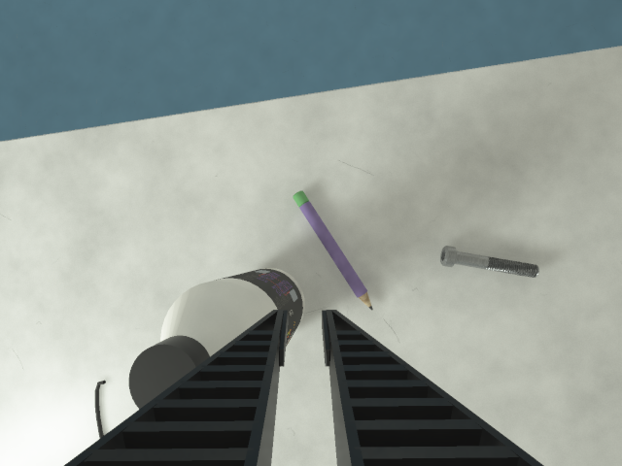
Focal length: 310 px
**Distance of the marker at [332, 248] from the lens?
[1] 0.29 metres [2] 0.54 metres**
[1] 0.29 metres

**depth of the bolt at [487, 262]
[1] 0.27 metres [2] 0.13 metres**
[1] 0.27 metres

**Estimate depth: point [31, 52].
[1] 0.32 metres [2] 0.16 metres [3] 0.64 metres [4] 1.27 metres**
[4] 1.27 metres

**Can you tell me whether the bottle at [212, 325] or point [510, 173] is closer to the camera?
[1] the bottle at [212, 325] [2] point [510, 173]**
[1] the bottle at [212, 325]

